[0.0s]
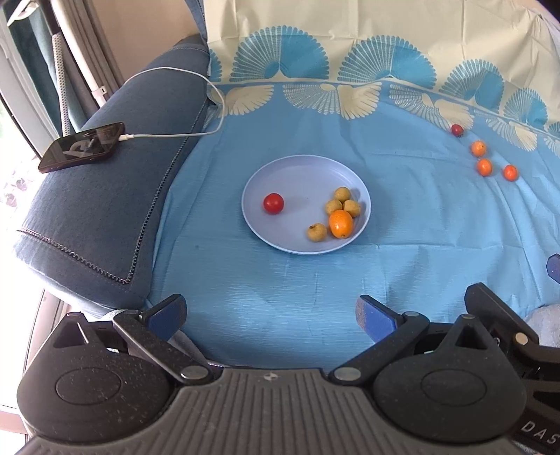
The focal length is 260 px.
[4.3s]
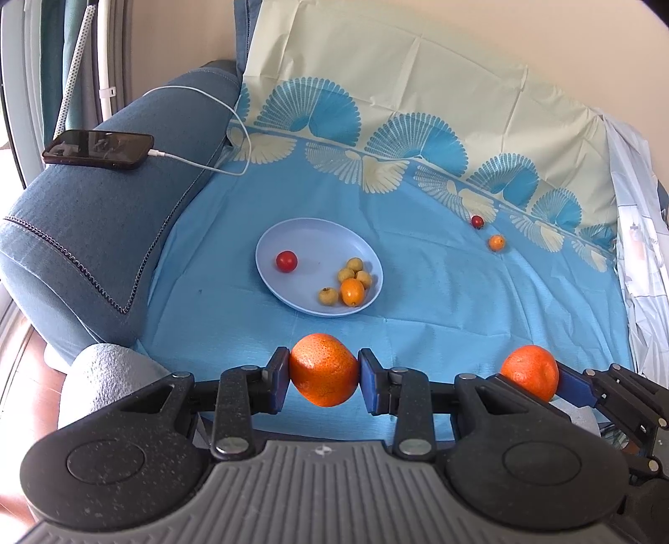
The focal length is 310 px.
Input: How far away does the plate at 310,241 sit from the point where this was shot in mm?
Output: 496 mm
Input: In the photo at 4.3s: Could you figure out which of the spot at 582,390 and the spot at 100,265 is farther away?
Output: The spot at 100,265
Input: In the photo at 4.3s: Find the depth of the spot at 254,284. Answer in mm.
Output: 421 mm
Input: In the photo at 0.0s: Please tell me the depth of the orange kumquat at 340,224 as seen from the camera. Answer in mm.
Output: 341 mm
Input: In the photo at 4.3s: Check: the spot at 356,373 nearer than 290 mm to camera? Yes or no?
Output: Yes
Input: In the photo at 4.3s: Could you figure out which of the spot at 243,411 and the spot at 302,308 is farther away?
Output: The spot at 302,308
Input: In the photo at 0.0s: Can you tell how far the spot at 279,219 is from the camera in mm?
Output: 382 mm
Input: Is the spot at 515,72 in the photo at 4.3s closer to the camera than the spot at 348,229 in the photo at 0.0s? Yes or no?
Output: No
